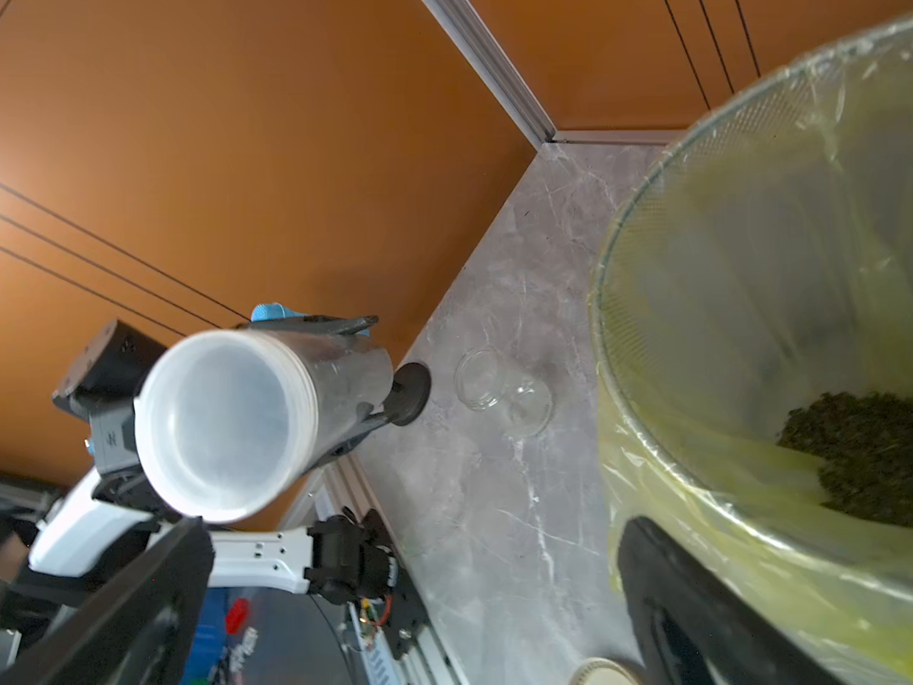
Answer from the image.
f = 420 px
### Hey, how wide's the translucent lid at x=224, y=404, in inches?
approximately 2.1 in

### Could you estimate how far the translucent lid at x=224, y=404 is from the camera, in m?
approximately 0.130 m

